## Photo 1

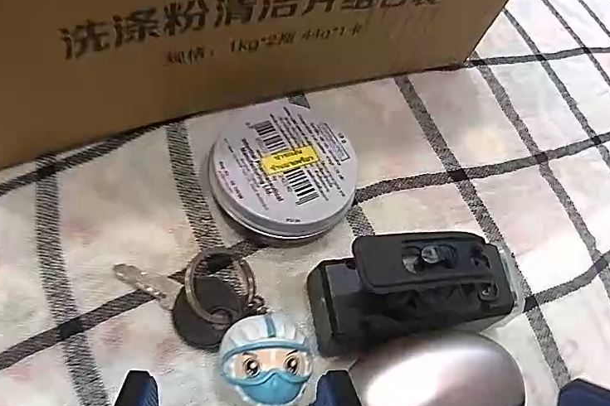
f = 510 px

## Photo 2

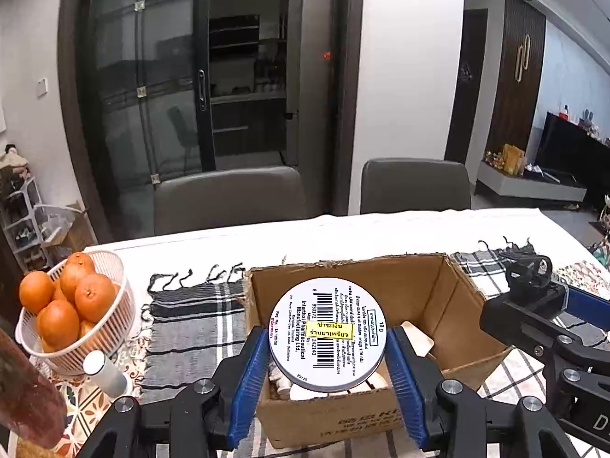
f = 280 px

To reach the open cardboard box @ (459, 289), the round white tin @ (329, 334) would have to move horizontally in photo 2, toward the right.
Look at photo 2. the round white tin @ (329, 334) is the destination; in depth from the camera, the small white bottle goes closer
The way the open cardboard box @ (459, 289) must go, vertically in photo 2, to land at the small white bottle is down.
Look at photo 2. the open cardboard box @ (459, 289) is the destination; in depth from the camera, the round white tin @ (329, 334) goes farther
